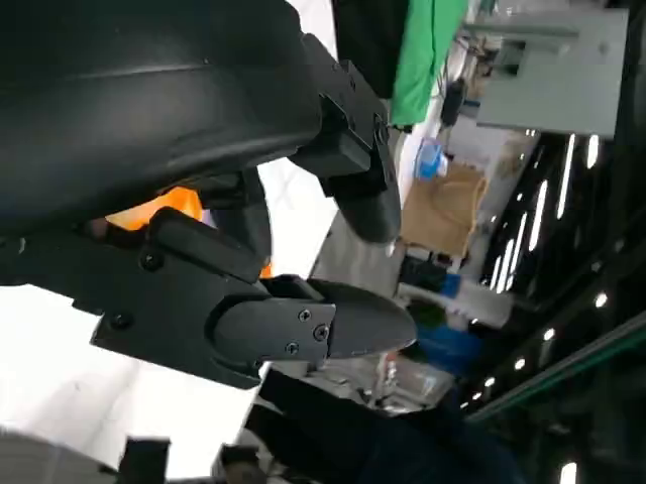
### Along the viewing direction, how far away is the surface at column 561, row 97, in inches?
That's 44.3 in.

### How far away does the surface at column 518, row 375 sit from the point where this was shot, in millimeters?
Somewhere near 5271 mm.

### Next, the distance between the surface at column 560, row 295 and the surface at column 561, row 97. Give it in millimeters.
It's about 4394 mm.

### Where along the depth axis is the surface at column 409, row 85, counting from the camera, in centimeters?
The surface at column 409, row 85 sits about 79.5 cm away.

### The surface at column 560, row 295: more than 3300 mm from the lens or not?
Yes

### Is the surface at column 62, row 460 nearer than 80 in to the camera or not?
Yes

